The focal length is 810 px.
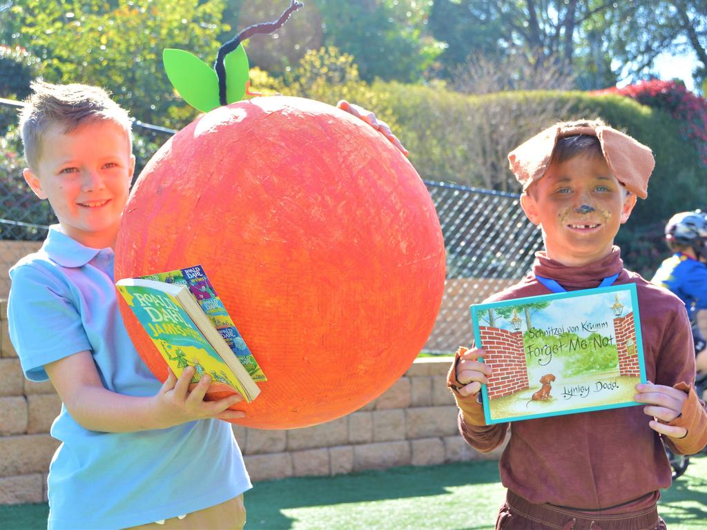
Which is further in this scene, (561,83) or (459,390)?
(561,83)

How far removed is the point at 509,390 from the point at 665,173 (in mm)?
13899

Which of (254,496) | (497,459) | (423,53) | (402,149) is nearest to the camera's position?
(402,149)

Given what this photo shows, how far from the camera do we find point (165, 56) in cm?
224

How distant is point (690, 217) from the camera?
20.4 feet

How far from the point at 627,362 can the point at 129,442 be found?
1.43 m

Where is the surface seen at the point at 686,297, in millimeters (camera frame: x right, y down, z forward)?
(2447, 241, 5949)

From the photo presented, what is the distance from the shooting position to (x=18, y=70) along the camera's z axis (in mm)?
12492

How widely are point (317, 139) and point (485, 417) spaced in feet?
3.24

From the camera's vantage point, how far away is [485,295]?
8.29m

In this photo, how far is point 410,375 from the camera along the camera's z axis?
6078 millimetres

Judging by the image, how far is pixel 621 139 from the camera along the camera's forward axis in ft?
8.02

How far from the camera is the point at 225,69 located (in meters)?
2.29

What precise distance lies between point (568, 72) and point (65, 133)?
24609 mm

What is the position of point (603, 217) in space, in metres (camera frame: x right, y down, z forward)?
(0.76, -0.15, 2.46)

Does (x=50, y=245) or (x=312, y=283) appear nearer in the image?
(x=312, y=283)

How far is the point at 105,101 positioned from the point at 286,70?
16.3m

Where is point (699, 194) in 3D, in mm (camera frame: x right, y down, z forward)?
(6426, -1303, 15062)

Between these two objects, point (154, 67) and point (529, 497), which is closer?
point (529, 497)

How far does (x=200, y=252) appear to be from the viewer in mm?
1829

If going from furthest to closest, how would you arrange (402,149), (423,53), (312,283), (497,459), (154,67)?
(423,53)
(154,67)
(497,459)
(402,149)
(312,283)

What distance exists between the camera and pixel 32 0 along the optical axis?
12.6m

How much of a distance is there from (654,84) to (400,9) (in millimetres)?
14581
